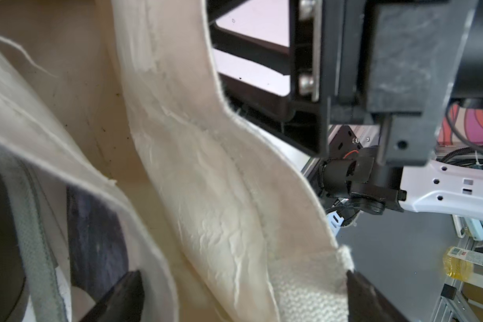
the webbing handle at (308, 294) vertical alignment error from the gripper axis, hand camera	3mm down
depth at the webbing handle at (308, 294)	97mm
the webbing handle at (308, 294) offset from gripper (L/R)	24mm right
